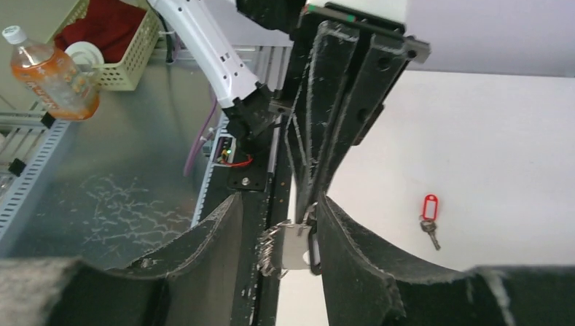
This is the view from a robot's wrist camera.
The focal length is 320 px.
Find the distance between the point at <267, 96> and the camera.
20.3 inches.

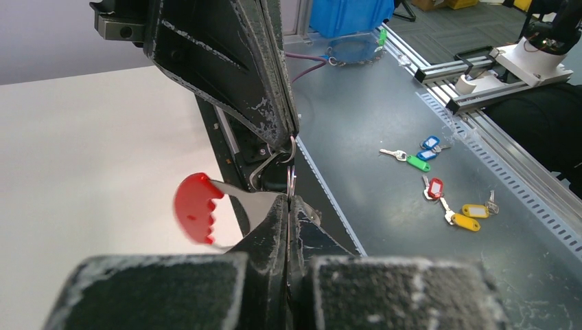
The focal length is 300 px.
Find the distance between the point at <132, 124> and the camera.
21.8 inches.

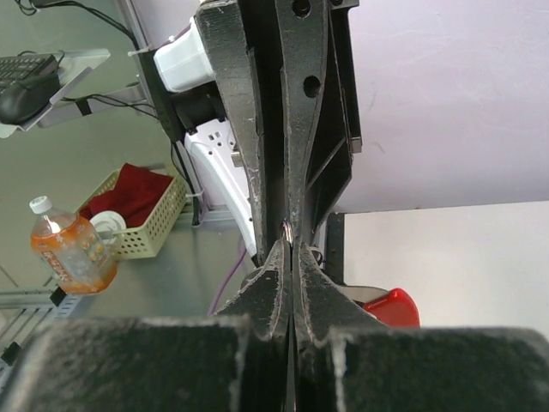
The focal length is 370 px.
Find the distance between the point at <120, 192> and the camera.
35.2 inches.

